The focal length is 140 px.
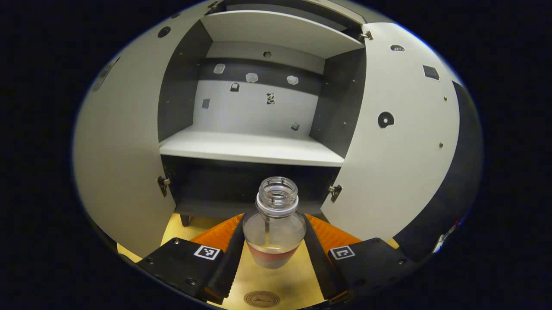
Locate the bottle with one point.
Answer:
(274, 228)

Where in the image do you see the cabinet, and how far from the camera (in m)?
[252, 147], 0.315 m

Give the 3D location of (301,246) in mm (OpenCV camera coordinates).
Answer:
(80, 310, 334)

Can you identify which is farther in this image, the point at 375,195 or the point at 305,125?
the point at 305,125

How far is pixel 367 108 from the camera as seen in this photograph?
0.252 m

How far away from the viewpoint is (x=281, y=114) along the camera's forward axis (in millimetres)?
514

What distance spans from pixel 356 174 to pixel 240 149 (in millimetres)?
264

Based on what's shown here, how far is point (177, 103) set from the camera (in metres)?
0.280

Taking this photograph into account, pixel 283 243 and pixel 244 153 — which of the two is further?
pixel 244 153

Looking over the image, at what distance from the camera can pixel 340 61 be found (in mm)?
337

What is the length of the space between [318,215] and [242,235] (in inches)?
11.79

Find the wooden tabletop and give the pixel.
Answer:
(280,276)

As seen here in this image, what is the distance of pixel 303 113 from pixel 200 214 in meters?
0.534

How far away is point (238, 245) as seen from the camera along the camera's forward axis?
3.60 inches

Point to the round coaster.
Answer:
(261, 299)

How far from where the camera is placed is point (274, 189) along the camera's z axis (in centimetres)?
10.4

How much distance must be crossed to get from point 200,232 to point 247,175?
28.7 cm

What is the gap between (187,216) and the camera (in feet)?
1.053

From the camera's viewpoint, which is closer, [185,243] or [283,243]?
[185,243]

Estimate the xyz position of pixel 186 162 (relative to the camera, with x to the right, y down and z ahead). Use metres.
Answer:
(-0.313, 0.021, 0.416)

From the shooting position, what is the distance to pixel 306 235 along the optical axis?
0.363 feet
